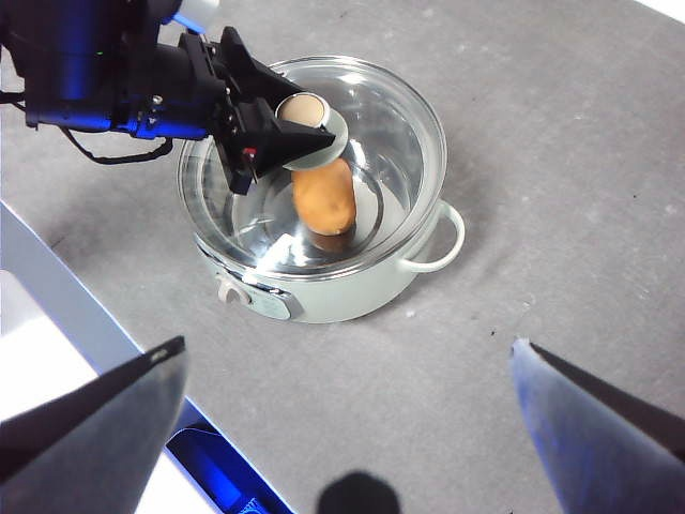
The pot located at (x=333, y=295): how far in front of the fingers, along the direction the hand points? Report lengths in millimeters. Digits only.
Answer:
265
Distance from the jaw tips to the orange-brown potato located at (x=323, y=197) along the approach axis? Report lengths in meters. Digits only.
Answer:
0.333
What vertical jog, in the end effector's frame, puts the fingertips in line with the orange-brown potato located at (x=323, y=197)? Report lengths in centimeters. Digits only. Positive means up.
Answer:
-4.2
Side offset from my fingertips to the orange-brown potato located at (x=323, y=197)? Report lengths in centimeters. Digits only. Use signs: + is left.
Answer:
+2.5
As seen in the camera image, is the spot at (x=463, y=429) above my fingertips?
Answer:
no
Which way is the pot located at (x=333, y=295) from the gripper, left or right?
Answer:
left
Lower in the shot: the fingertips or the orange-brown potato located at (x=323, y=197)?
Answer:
the fingertips
